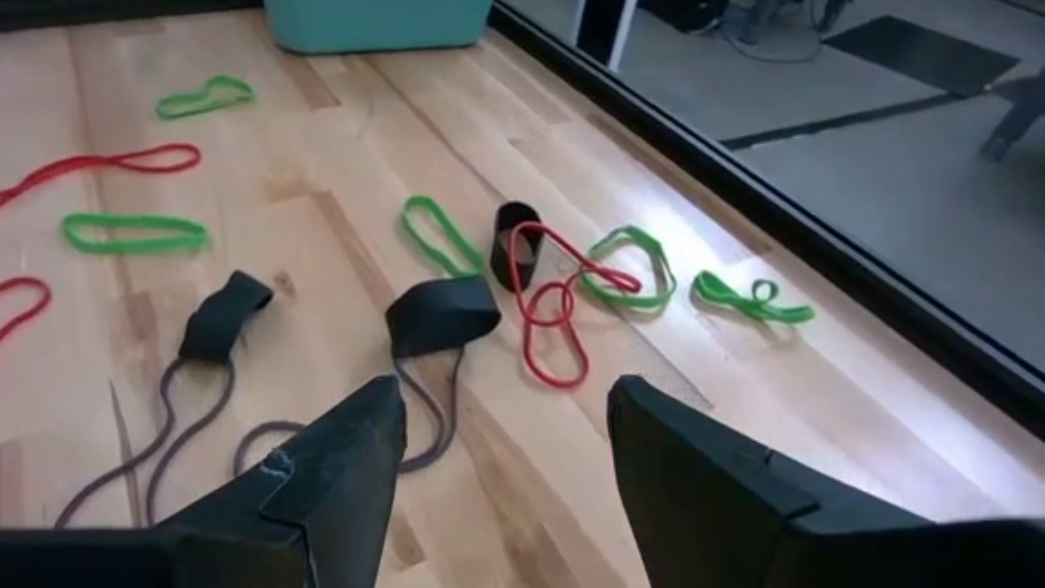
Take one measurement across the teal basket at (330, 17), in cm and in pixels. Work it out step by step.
Physical span ~ 17.4 cm
Edge pixels: (268, 18), (485, 18)
Span in the image = 485 - 268 = 217 px
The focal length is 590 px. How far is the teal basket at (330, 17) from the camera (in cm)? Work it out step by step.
Distance = focal length * physical span / span in the image = 590 * 17.4 / 217 = 47.3 cm
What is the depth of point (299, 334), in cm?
27.2
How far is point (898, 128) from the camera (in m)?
2.286
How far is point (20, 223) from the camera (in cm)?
30.9
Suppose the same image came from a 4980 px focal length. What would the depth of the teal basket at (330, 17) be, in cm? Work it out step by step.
Distance = focal length * physical span / span in the image = 4980 * 17.4 / 217 = 399.3 cm
